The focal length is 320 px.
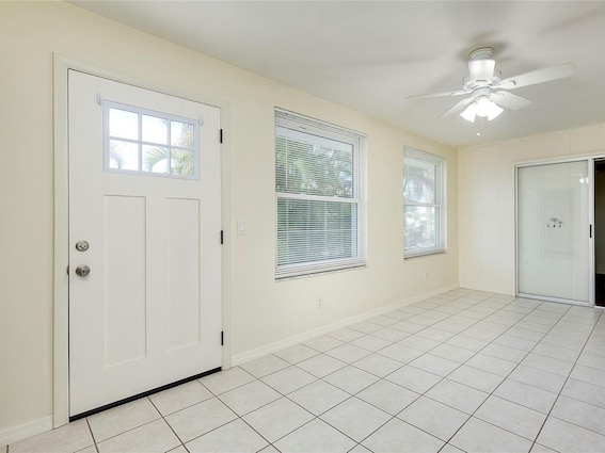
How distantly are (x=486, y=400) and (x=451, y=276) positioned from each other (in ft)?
12.1

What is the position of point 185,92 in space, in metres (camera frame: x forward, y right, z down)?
(2.43, -0.89, -1.03)

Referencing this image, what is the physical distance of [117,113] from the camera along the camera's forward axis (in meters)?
2.14

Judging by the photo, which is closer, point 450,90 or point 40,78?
point 40,78

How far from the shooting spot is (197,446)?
173cm

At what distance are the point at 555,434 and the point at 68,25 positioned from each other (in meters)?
3.76

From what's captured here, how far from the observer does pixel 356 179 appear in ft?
12.9

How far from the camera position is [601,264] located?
666 centimetres

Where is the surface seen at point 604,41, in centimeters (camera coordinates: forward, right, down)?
(225, 217, -133)

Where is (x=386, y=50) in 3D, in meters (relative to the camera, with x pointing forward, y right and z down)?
(2.41, 0.64, -1.34)

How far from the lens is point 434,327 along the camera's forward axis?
11.8 ft

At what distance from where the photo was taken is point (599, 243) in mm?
6629

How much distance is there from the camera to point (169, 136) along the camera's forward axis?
7.74 ft

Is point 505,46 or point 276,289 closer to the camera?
point 505,46

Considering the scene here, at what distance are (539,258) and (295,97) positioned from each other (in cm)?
450

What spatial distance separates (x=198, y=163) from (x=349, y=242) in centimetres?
210

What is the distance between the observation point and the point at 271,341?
117 inches

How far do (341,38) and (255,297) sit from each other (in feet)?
7.18

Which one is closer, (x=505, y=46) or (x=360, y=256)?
(x=505, y=46)

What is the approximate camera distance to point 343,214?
380 centimetres

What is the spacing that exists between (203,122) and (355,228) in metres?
2.22

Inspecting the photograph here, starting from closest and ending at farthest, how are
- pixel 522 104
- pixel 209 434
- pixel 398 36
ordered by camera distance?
1. pixel 209 434
2. pixel 398 36
3. pixel 522 104

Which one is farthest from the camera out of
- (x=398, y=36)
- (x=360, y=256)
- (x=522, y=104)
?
(x=360, y=256)
